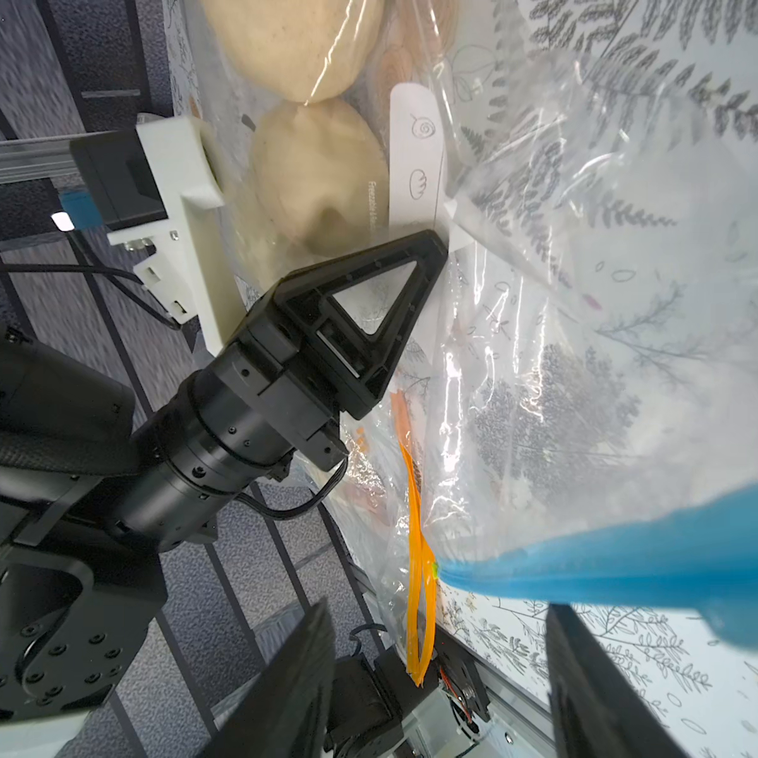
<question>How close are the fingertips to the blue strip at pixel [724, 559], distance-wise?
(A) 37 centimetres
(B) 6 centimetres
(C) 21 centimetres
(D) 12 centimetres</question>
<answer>D</answer>
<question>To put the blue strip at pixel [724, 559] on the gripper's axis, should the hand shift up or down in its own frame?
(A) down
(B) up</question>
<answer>A</answer>
